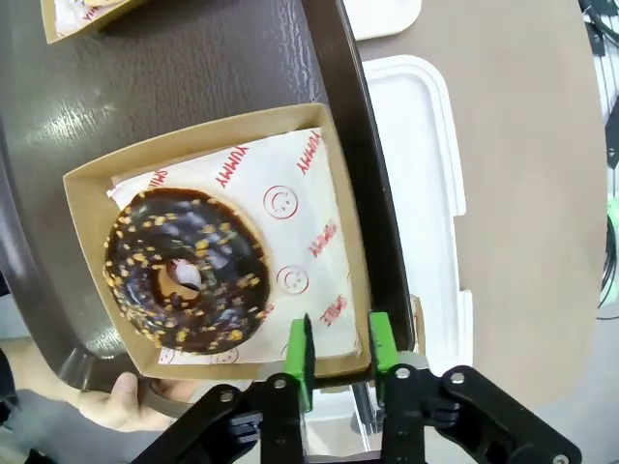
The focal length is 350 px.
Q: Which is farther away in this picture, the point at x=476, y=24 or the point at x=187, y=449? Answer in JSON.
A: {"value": "point at x=476, y=24"}
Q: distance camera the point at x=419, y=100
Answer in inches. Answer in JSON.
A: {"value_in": 13.3}
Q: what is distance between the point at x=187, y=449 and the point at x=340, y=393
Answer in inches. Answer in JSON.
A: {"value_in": 15.9}
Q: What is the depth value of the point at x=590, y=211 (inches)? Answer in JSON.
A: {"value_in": 14.6}
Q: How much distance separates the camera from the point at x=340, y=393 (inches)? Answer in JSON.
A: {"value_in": 17.4}
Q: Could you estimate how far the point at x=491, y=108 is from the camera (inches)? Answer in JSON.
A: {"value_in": 13.5}
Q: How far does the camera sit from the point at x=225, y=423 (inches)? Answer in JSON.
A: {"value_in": 3.6}
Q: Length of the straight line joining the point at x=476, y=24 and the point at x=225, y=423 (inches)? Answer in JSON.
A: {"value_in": 16.8}
